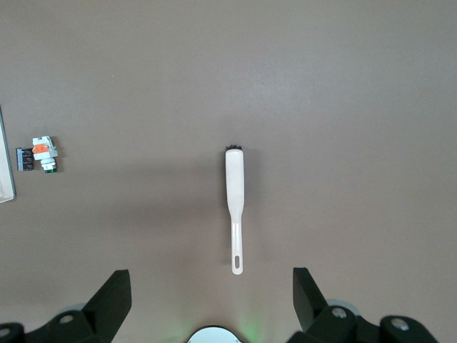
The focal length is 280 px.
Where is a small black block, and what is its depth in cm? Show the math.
Pixel: (24, 159)
Opposite edges: (24, 148), (26, 170)
Size in the image = sqrt((26 - 24)^2 + (170 - 148)^2) = 22 px
True size: about 5.3 cm
Depth = focal length * true size / size in the image = 280 * 5.3 / 22 = 67.5 cm
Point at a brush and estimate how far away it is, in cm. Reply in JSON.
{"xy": [235, 193], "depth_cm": 62.1}
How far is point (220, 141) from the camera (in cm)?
64.0
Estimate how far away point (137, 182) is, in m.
0.66
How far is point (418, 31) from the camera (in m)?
0.58
